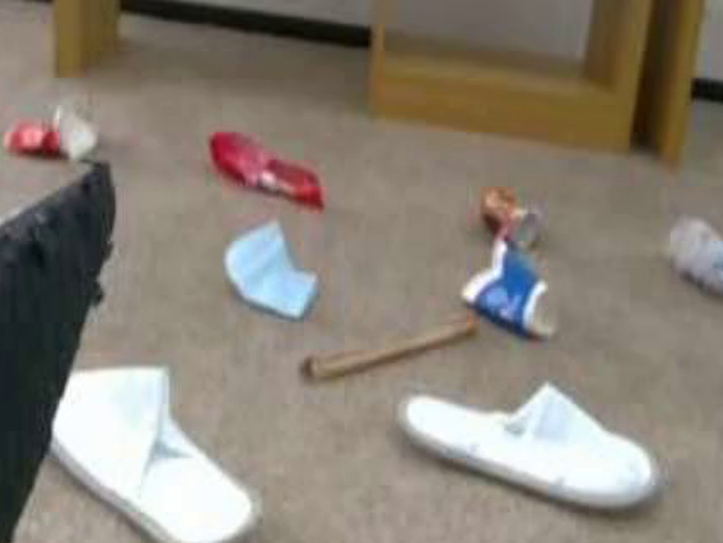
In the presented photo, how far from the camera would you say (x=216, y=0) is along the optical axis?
2.213m

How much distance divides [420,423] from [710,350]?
46.2 cm

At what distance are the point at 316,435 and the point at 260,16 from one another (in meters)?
1.559

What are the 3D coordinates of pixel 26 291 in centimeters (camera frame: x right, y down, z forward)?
(-3.7, 0.1, 9.2)

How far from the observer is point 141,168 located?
1329 millimetres

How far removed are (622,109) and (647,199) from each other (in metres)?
0.251

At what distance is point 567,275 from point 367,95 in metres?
0.779

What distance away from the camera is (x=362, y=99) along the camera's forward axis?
1.823m

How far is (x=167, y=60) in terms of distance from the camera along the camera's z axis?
74.35 inches

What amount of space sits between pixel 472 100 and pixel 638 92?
430 millimetres

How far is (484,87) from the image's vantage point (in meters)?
1.689

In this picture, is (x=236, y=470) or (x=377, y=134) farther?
(x=377, y=134)

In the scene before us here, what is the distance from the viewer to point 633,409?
92.8 cm

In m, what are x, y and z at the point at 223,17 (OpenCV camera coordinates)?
(-0.377, -0.523, 2.226)

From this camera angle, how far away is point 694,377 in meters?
1.000

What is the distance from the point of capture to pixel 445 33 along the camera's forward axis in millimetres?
2229

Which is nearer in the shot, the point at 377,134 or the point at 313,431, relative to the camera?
the point at 313,431

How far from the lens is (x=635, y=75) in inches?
66.76

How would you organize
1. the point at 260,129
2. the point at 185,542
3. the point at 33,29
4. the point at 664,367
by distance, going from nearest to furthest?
the point at 185,542 → the point at 664,367 → the point at 260,129 → the point at 33,29

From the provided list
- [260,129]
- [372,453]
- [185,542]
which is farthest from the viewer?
[260,129]

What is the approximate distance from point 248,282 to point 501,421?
351 millimetres

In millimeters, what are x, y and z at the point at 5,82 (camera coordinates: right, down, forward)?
(-691, -278, 1600)
